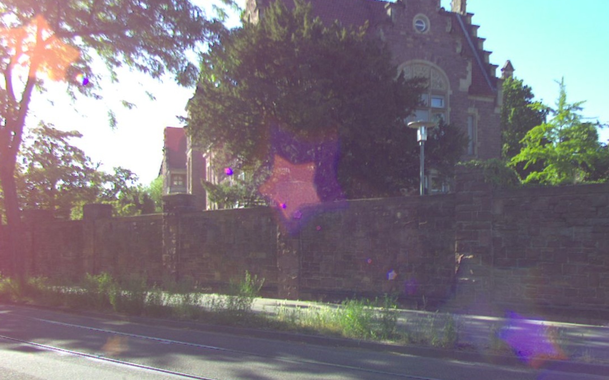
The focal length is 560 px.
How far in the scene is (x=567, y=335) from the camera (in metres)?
7.90

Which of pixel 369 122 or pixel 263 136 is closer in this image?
pixel 369 122

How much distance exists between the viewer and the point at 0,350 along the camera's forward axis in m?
8.62

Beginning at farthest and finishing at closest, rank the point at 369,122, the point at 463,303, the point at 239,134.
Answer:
the point at 239,134 → the point at 369,122 → the point at 463,303

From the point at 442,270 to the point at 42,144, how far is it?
4320cm

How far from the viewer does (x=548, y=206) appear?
30.8ft

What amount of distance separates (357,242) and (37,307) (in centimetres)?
808

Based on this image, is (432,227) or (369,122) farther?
(369,122)

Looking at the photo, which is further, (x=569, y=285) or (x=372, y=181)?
(x=372, y=181)

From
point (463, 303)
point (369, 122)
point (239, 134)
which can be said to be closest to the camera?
point (463, 303)

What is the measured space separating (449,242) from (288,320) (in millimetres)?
3535

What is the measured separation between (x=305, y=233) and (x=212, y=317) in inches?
135

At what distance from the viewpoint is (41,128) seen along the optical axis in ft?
150

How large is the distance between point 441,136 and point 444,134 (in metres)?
0.19

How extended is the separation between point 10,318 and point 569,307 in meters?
11.5

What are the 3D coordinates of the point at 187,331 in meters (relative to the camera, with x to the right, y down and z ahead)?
(-2.11, 2.50, 10.07)

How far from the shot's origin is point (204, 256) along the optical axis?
1558 cm

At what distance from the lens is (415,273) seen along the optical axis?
11111 mm

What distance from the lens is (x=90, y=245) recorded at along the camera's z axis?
19.5m

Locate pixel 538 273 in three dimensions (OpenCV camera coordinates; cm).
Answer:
(411, 141, 947)

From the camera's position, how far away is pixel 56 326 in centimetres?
1101

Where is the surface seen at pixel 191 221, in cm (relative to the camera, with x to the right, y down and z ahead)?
(-320, 89, 1603)

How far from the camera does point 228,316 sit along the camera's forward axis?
10121 millimetres
